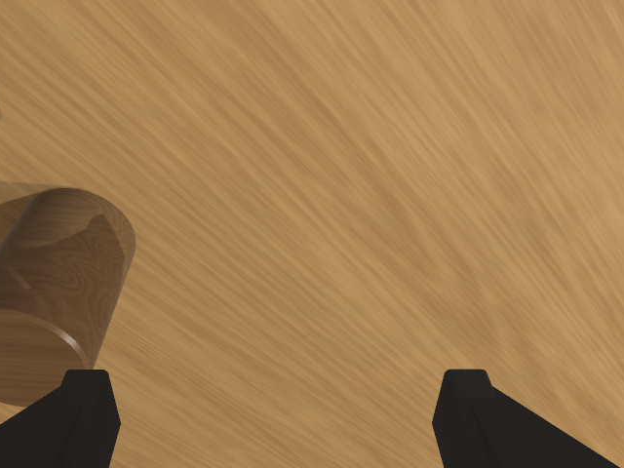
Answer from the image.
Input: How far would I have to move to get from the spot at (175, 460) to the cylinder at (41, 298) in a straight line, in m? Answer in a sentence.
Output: The spot at (175, 460) and the cylinder at (41, 298) sit about 0.19 metres from each other.
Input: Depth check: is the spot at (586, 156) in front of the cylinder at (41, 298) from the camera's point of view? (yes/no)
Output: No.
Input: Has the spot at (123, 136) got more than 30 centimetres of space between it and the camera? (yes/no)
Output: No.
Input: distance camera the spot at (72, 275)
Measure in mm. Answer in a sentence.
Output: The spot at (72, 275) is at a depth of 169 millimetres.
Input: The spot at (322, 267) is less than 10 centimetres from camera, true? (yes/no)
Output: No.
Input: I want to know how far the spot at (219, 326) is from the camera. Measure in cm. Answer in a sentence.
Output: The spot at (219, 326) has a depth from the camera of 25 centimetres.
